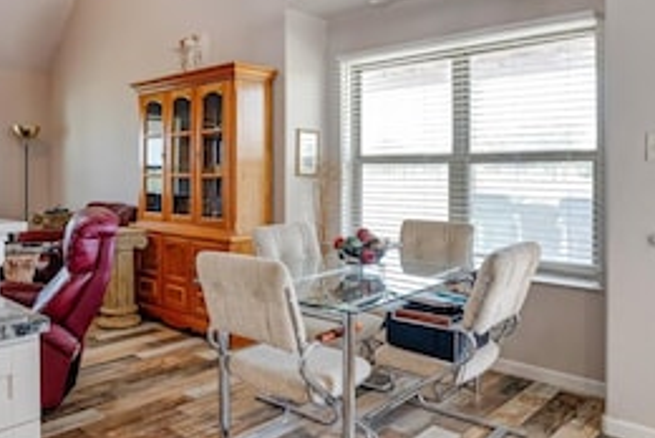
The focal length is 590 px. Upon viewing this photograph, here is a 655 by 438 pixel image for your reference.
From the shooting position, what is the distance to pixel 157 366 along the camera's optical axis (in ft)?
12.6

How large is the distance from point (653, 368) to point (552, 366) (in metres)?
0.82

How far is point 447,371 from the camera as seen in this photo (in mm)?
2580

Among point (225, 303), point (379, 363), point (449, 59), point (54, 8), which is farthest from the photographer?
point (54, 8)

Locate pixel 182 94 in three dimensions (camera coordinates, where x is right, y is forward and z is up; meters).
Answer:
(-1.21, 4.65, 1.04)

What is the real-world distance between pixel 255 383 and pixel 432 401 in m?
1.33

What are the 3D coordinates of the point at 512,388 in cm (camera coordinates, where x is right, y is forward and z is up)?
(104, 357, -96)

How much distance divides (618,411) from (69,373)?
8.99 ft

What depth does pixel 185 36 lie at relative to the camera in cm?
492

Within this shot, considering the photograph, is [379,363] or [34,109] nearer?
[379,363]

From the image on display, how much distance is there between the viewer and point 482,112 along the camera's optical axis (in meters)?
3.86

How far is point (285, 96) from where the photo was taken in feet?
14.0

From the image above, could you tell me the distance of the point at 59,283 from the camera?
9.88ft

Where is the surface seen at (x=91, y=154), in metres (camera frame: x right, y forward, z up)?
(-2.61, 6.19, 0.72)

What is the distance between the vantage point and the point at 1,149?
6.63m

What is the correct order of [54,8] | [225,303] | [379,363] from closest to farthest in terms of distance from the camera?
[225,303] → [379,363] → [54,8]

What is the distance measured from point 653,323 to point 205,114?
3210mm

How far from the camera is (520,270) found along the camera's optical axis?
8.46 ft

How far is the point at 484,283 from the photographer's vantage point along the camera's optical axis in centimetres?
239

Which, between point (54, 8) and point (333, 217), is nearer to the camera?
point (333, 217)

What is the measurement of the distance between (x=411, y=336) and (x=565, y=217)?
1.36 metres

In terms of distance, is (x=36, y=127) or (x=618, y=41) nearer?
(x=618, y=41)

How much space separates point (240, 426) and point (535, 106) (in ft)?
8.24
